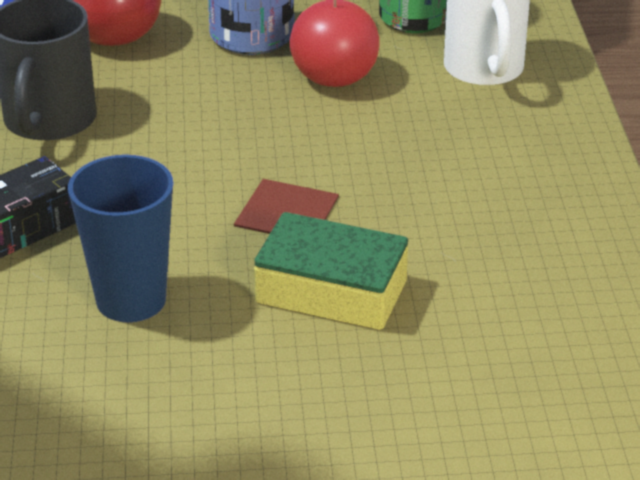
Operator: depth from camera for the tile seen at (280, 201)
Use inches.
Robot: 47.7
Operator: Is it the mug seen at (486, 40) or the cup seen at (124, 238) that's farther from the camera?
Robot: mug
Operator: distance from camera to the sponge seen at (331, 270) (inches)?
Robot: 42.9
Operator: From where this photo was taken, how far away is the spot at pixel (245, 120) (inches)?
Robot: 51.3
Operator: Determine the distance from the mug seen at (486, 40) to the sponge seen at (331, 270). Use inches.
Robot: 12.5
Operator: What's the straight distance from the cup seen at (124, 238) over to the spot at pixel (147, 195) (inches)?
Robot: 2.3
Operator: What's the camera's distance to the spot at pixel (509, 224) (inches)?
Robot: 47.0
